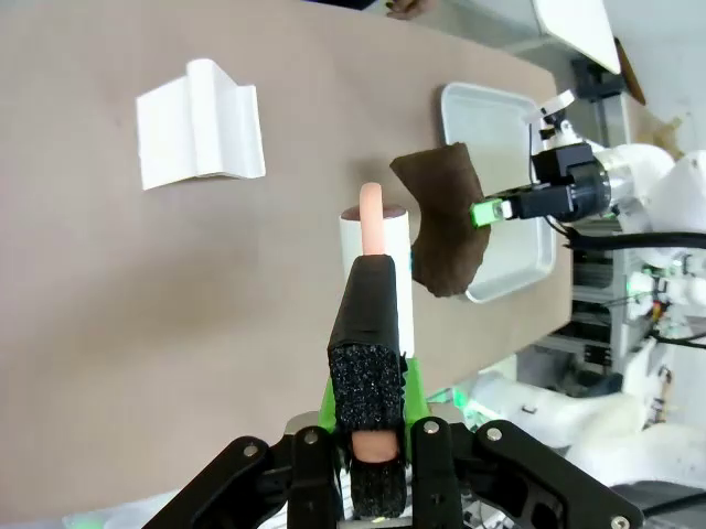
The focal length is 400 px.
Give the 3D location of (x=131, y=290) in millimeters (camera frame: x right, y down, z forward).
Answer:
(-241, 6, 373)

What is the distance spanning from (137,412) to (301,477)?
38.8cm

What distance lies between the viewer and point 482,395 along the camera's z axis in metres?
0.93

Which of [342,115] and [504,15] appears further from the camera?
[504,15]

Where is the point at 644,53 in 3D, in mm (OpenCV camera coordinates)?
(2564, -2091, 2493)

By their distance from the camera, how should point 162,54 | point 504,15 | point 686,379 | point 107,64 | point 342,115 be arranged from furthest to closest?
1. point 686,379
2. point 504,15
3. point 342,115
4. point 162,54
5. point 107,64

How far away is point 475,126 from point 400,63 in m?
0.19

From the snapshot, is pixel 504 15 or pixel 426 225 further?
pixel 504 15

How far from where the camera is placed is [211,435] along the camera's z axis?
437mm

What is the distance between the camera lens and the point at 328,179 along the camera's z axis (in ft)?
1.63

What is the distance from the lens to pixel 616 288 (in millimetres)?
1763

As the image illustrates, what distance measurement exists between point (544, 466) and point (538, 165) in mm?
395

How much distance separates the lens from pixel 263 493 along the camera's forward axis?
0.10 m

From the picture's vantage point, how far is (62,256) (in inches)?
12.83

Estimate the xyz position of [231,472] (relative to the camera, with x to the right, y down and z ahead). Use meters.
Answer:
(-0.033, 0.048, 0.091)

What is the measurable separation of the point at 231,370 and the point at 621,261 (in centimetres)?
195.5

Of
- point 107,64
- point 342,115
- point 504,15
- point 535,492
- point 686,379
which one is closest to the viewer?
point 535,492

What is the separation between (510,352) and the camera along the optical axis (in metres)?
0.77

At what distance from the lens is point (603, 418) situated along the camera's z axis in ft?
2.29

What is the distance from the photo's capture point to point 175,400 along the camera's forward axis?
41.0 centimetres

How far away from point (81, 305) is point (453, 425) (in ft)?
1.29

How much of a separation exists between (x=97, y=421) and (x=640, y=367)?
2325 millimetres

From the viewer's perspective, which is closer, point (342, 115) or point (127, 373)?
point (127, 373)
